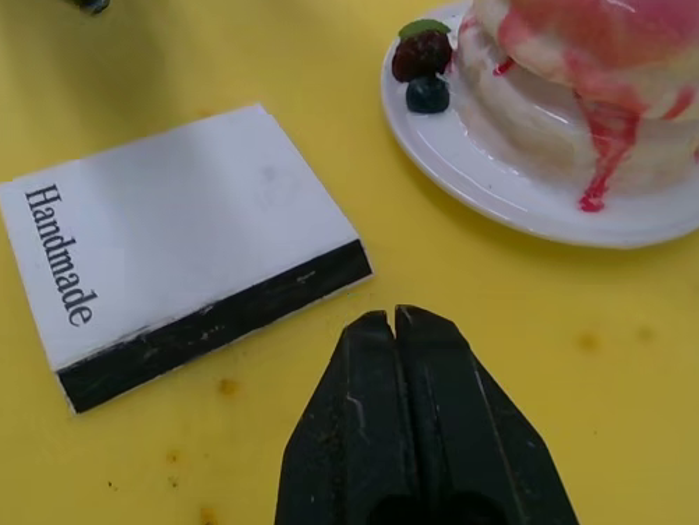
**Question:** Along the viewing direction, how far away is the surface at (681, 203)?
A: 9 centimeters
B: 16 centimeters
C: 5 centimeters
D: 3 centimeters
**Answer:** B: 16 centimeters

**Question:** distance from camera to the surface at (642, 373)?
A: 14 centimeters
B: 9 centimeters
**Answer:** A: 14 centimeters

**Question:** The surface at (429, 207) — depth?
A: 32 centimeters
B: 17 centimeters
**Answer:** B: 17 centimeters

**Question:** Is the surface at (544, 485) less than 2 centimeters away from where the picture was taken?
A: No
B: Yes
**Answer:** A: No

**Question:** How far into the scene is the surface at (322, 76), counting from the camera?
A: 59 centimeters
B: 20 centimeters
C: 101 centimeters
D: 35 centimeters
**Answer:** B: 20 centimeters

